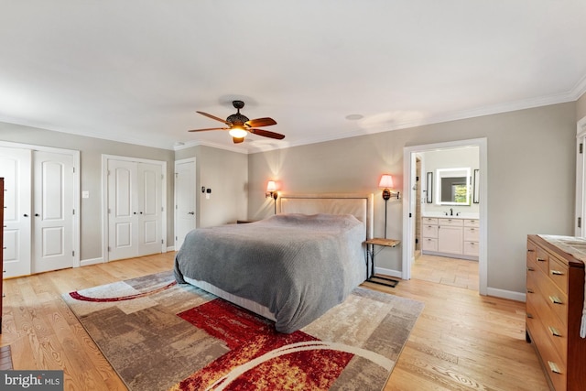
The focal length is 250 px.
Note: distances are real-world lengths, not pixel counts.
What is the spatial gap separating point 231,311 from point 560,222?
391cm

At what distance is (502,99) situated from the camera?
298 centimetres

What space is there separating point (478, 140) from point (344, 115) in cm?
180

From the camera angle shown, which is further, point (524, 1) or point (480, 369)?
point (480, 369)

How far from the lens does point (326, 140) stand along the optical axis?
4.80 meters

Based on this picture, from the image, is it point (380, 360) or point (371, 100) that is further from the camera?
point (371, 100)

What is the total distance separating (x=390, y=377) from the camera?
70.5 inches

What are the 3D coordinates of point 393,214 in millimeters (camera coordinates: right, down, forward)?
(1640, 315, 4047)

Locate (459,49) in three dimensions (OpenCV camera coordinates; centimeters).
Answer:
(134, -117, 199)

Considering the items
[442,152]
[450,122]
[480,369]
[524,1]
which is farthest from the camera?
[442,152]

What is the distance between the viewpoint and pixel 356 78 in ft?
8.13

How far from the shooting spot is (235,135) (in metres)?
3.16

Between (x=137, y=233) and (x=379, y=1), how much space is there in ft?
18.7

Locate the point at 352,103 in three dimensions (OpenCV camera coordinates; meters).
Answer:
(0.76, -1.17, 3.15)

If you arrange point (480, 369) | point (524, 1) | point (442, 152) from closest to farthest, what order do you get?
point (524, 1)
point (480, 369)
point (442, 152)

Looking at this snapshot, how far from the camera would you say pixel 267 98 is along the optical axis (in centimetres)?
300

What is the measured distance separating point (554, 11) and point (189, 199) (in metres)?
5.67

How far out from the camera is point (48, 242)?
165 inches

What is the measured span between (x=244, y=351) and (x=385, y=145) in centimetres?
354

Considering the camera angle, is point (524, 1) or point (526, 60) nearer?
point (524, 1)

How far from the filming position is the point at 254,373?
1.80 meters

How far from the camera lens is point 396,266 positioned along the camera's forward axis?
158 inches

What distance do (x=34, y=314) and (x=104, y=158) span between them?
3046mm
